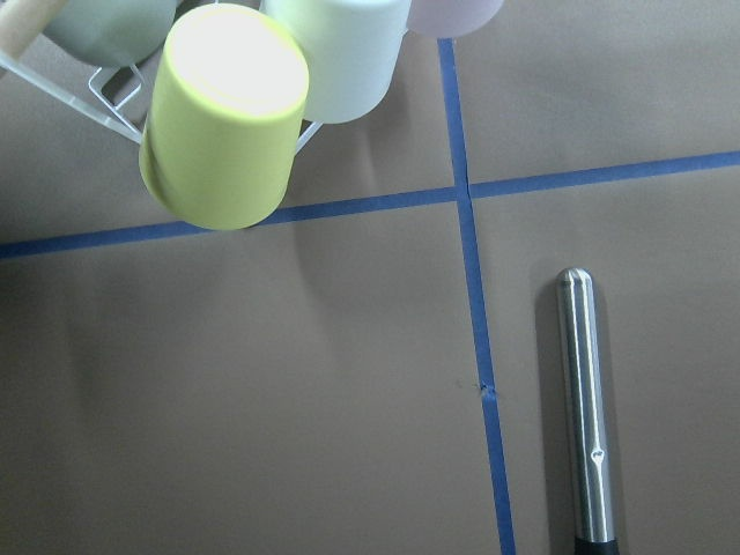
depth of the surface at (x=81, y=212)
Measure in mm. A rough figure will do. Reply in plain English.
Estimated at 363 mm.
Looking at this photo, would you say the surface at (x=101, y=535) is nearer to the camera than the surface at (x=2, y=32)? True or false?
false
From where this photo was taken, how far away is the surface at (x=389, y=100) (mm)? A rough figure will do. Reply in plain English.
The camera is 361 mm from the surface at (x=389, y=100).
what is distance between the surface at (x=412, y=338) and the surface at (x=2, y=32)
Measure in mm. A rough figure will do. Reply in plain English.
266 mm or so.
